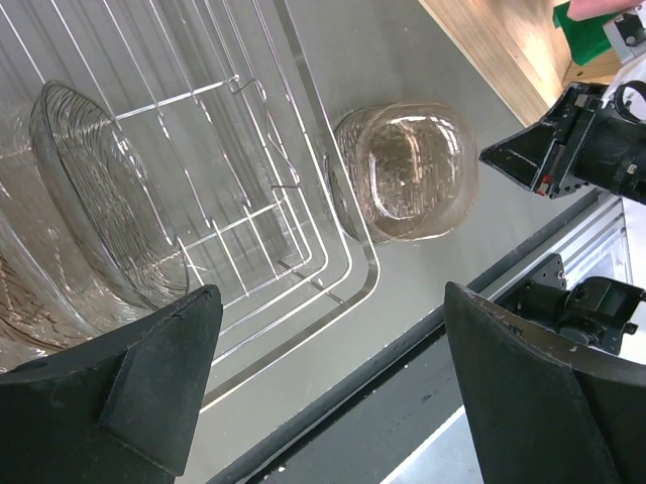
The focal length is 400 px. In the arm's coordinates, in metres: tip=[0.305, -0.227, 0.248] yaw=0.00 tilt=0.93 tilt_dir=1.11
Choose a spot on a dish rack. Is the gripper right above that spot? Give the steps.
Dish rack: pixel (205, 81)
Where the gripper would land: (200, 249)
Gap right in the picture ≈ 0.005 m
Gap up in the picture ≈ 0.145 m
Picture right, in the arm's axes = (cos(yaw), sin(yaw)) = (cos(0.00), sin(0.00)) = (1.000, 0.000)
Picture up, in the arm's axes = (-sin(yaw), cos(yaw)) = (0.000, 1.000)
Move = gap right × picture right + gap up × picture up = 0.005 × (1.000, 0.000) + 0.145 × (0.000, 1.000) = (0.005, 0.145) m
Goal = tip + move = (0.305, -0.227) + (0.005, 0.145) = (0.310, -0.082) m
Distance to move = √(0.005² + 0.145²) = 0.145 m
Lined up (within 0.02 m)? 0.145 ≥ 0.02, so no
